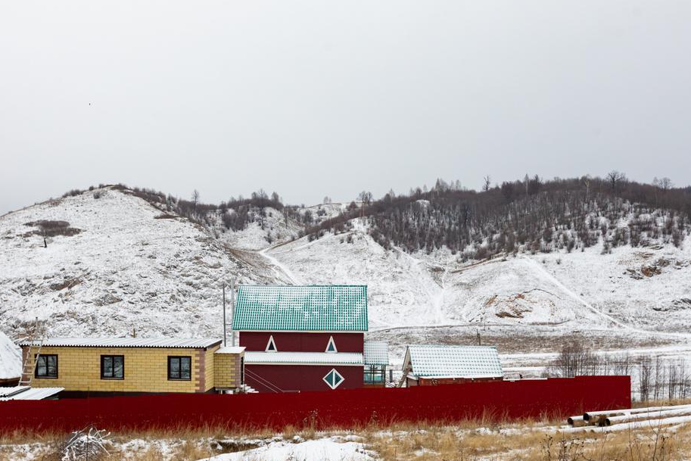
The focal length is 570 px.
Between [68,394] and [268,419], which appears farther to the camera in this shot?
[68,394]

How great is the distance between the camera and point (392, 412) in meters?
22.0

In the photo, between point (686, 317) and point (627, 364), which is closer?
point (627, 364)

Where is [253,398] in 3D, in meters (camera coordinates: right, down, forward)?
(-3.46, 6.30, 21.60)

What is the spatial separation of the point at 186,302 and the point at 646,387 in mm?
51685

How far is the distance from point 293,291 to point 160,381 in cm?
1434

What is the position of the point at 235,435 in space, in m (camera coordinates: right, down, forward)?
(-3.98, 7.45, 20.96)

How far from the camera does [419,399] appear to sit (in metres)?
22.0

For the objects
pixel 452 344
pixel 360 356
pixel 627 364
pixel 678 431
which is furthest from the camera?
pixel 452 344

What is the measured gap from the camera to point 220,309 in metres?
69.6

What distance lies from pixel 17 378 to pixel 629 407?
33695 millimetres

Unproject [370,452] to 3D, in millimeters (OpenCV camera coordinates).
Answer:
(705, 6232, 16146)

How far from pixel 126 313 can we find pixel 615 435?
57773mm

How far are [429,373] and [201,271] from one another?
5132 centimetres

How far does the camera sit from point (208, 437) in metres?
20.6

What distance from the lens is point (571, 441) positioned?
1550cm

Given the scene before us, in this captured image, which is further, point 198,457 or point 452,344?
point 452,344

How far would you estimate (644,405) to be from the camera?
24031 mm

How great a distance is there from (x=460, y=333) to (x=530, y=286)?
17.8 meters

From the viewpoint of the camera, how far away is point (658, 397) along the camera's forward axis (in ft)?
116

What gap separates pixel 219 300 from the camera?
235ft

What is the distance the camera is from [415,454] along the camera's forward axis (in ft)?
53.3

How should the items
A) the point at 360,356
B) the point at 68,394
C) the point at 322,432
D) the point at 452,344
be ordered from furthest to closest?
1. the point at 452,344
2. the point at 360,356
3. the point at 68,394
4. the point at 322,432
